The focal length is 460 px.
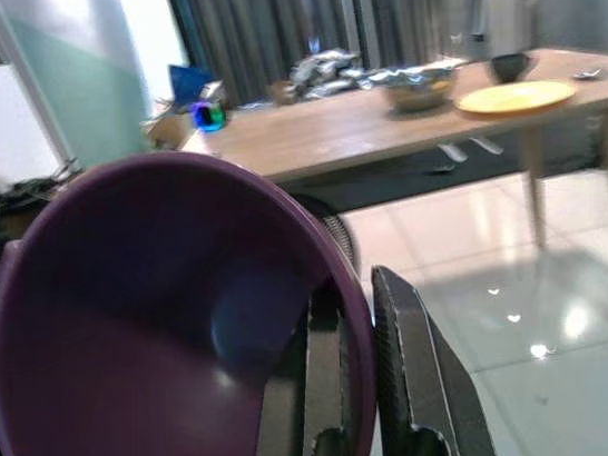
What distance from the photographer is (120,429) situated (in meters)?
0.114

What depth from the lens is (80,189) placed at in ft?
0.304

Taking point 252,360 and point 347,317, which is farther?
point 252,360

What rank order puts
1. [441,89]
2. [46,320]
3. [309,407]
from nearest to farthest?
[309,407]
[46,320]
[441,89]

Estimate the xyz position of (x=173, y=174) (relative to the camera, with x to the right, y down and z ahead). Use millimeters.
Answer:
(-27, -11, 94)

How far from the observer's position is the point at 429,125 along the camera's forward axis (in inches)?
34.93

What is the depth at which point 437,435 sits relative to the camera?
2.44 inches

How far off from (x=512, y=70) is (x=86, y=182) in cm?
106.0

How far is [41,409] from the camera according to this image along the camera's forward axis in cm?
9.9

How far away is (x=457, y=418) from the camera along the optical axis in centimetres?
6.5

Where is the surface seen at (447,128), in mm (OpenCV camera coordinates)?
(271, -189, 847)

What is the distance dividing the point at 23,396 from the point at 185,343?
1.76 inches

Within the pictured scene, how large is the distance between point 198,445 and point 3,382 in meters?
0.051

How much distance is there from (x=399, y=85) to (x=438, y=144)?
0.217m

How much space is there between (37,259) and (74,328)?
0.084 ft

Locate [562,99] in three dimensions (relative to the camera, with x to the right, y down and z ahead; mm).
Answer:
(479, -238, 817)

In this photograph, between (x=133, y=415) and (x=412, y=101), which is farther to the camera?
(x=412, y=101)

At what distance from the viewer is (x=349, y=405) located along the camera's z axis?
0.224 feet

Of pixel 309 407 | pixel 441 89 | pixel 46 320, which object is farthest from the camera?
pixel 441 89

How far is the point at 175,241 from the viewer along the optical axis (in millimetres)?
120

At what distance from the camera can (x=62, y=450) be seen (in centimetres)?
9.8

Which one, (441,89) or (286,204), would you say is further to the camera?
(441,89)

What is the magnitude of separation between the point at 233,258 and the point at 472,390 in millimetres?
76
